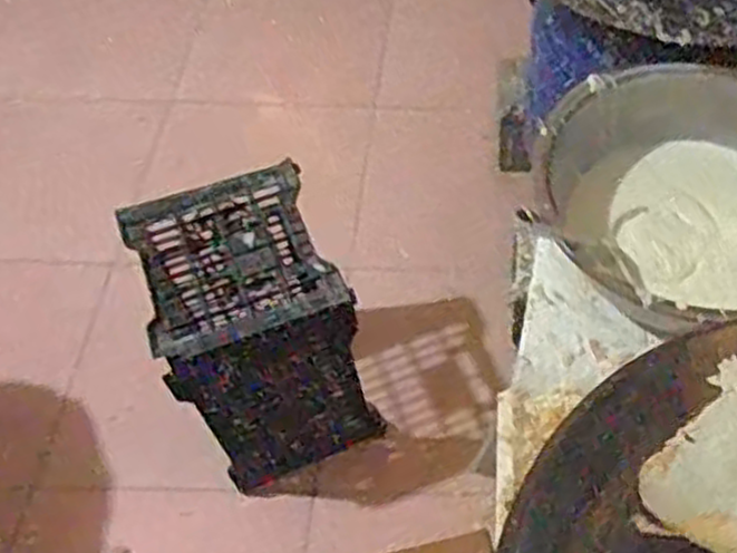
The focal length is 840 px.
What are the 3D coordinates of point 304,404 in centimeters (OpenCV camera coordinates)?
(-9.6, 21.5, 144.0)

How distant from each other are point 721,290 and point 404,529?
29.86 inches

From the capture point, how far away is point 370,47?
2237 millimetres

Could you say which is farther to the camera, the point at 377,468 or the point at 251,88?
the point at 251,88

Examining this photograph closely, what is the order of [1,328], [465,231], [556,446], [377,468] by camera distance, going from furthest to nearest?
1. [1,328]
2. [465,231]
3. [377,468]
4. [556,446]

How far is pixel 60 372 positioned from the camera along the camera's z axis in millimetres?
1776

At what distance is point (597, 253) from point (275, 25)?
1.737 metres

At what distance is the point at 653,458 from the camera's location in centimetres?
59.9

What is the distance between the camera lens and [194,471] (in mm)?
1602

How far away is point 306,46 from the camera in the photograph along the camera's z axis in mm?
2341

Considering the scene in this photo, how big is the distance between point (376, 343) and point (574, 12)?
2.572ft

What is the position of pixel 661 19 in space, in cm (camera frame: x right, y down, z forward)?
(38.8, -34.0, 105.8)

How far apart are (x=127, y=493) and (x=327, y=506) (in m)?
0.356

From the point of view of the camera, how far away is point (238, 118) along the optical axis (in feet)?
7.715

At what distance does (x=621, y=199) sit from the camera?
43.37 inches

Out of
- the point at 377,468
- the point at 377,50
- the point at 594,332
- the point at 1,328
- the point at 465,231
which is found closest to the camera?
the point at 594,332

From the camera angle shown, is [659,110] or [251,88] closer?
[659,110]

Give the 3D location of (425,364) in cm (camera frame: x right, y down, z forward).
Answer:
(12.2, 17.5, 167.0)

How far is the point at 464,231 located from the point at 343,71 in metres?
0.694

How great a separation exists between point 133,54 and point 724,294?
1829 millimetres

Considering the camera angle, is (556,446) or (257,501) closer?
(556,446)

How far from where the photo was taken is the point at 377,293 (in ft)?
6.059

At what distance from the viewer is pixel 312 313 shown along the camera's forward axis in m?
1.269
